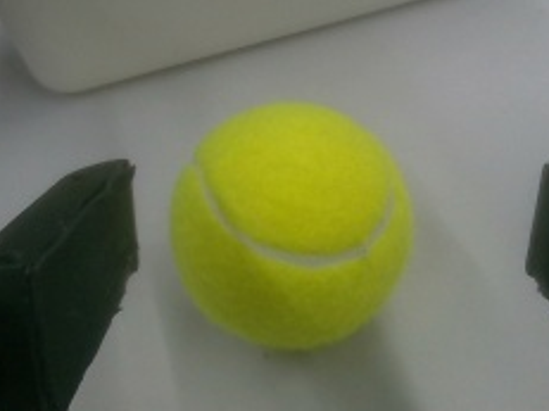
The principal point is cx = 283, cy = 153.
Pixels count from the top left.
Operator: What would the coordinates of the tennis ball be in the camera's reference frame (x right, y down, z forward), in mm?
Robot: (2, 13, 114)
